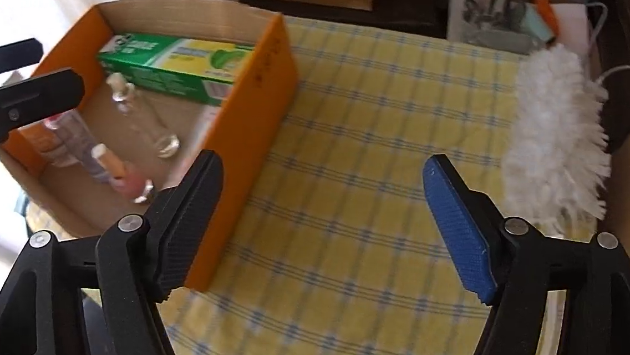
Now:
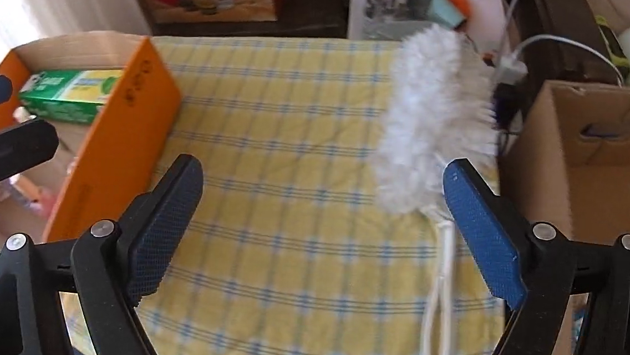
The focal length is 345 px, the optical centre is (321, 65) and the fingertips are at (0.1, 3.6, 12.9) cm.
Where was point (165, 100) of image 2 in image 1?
[286, 84]
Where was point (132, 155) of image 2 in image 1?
[252, 140]
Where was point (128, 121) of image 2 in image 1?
[255, 103]
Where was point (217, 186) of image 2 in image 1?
[340, 181]
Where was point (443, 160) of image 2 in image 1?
[570, 177]
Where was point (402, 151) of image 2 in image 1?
[536, 165]
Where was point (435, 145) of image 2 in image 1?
[565, 163]
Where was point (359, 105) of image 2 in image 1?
[481, 113]
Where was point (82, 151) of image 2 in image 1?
[208, 131]
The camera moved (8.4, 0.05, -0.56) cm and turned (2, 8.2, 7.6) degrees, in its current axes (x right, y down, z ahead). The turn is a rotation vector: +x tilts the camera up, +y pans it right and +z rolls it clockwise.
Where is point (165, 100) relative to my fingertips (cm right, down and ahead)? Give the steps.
Same point in image 1: (286, 84)
Lens distortion: too large to triangulate
Estimated depth ≈ 33.1 cm
Right of the camera ≈ -16.3 cm
Down from the camera ≈ 3.7 cm
Offset = (right, down, depth) - fingertips = (-16.3, 3.7, 33.1) - (0.1, 3.6, 12.9) = (-16.4, 0.1, 20.2) cm
If I closed now, would that point be between the fingertips? no
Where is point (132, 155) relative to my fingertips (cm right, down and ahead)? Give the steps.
Same point in image 1: (252, 140)
Lens distortion: too large to triangulate
Estimated depth ≈ 27.3 cm
Right of the camera ≈ -17.3 cm
Down from the camera ≈ 8.2 cm
Offset = (right, down, depth) - fingertips = (-17.3, 8.2, 27.3) - (0.1, 3.6, 12.9) = (-17.4, 4.6, 14.4) cm
If I closed now, would that point be between the fingertips? no
